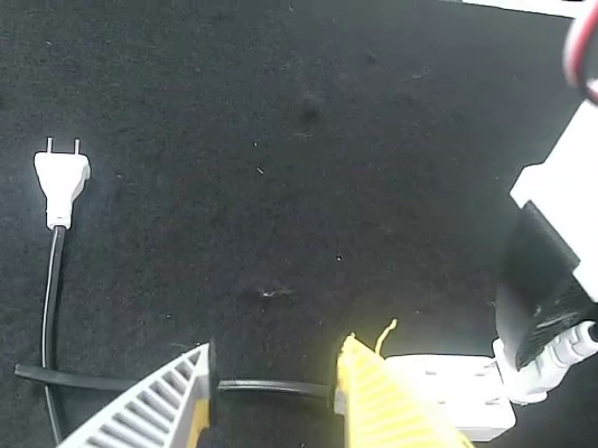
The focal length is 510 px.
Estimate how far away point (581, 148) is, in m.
0.123
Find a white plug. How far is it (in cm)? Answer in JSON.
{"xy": [64, 173], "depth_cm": 24.0}
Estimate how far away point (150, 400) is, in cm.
10.6
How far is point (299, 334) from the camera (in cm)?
22.5
